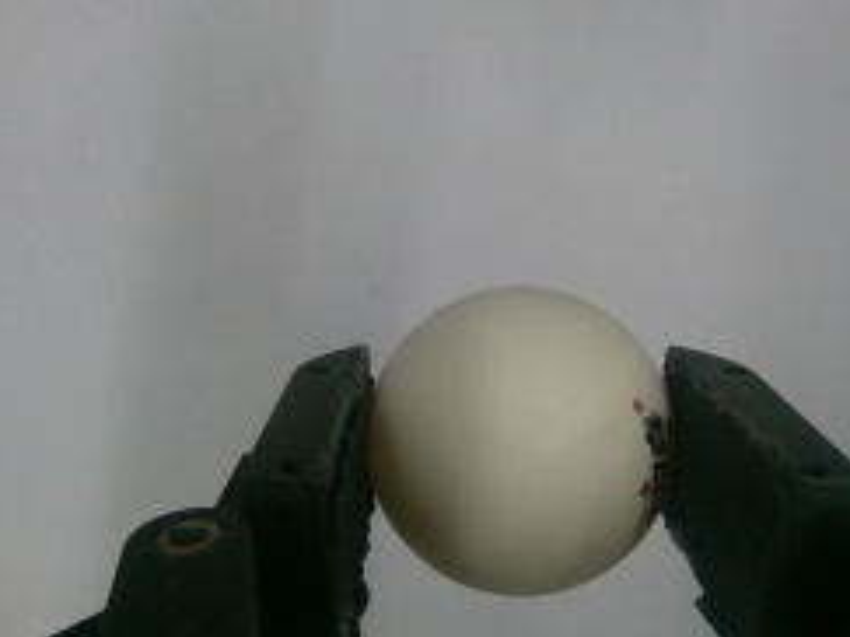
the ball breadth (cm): 3
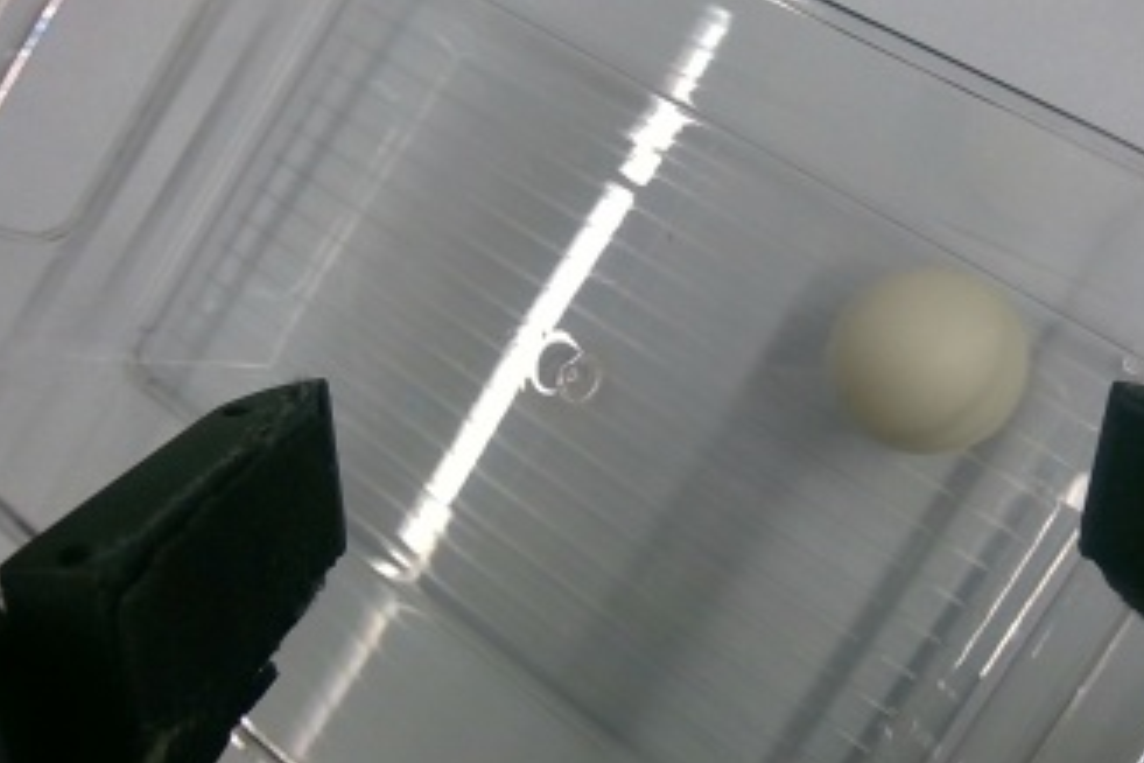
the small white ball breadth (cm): 5
